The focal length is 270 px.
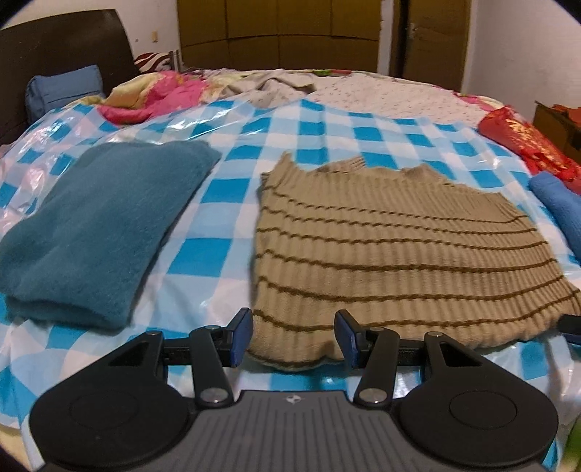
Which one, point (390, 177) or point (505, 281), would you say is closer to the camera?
point (505, 281)

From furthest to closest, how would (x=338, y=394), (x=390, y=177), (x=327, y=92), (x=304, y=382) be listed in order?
1. (x=327, y=92)
2. (x=390, y=177)
3. (x=304, y=382)
4. (x=338, y=394)

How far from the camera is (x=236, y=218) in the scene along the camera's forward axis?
0.981ft

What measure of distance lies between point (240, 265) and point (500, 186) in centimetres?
46.7

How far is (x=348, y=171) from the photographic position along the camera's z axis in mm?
343

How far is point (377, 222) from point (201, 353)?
0.216 metres

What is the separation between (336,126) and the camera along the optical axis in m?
0.503

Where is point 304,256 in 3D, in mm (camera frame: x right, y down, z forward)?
(10, 3, 220)

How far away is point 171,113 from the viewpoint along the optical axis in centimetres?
55.3

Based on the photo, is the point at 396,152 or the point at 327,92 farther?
the point at 327,92

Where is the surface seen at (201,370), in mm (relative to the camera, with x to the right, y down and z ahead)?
(-27, 35, 71)

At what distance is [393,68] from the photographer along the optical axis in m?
2.229

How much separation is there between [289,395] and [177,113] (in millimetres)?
645

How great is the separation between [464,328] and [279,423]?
18.6 centimetres

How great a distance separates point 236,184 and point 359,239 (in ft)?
0.625

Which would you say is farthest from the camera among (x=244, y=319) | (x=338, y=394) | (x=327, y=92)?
(x=327, y=92)

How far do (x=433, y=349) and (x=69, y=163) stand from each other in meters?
0.631

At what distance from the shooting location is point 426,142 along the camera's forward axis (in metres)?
0.479

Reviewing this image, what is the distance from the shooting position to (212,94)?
783 mm

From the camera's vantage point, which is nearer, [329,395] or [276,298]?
[329,395]

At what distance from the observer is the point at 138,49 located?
1.176 metres

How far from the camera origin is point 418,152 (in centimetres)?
44.7

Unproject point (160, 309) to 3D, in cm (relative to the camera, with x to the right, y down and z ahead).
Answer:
(-11.6, 5.0, 21.5)
